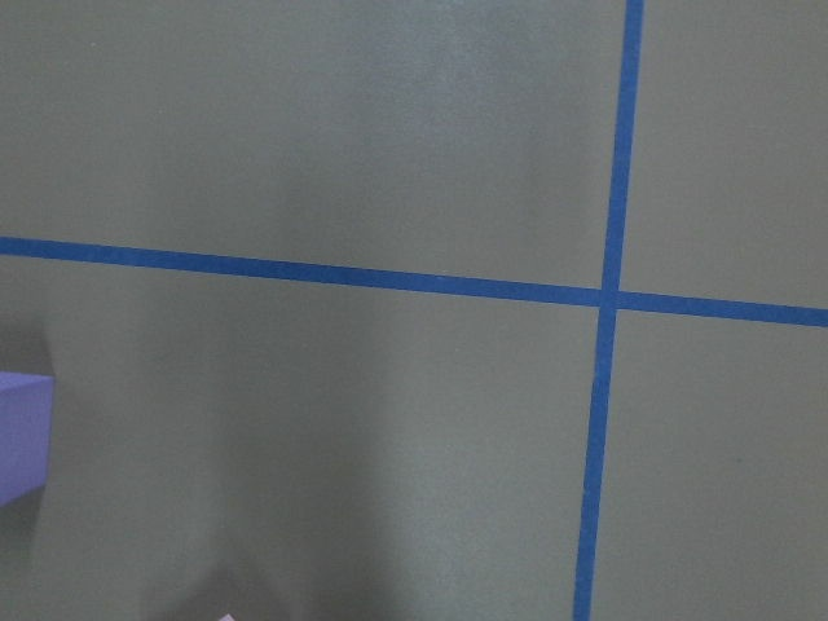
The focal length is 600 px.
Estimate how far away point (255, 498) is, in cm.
33.8
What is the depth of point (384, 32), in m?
0.335
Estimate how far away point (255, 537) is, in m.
0.338
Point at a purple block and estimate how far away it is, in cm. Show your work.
Pixel: (23, 393)
Endpoints: (27, 374), (27, 492)
Span in the image = 492 - 374 = 118 px
Actual span ≈ 6.3 cm
Distance from the camera = focal length · actual span / span in the image = 600 · 6.3 / 118 = 32.0 cm
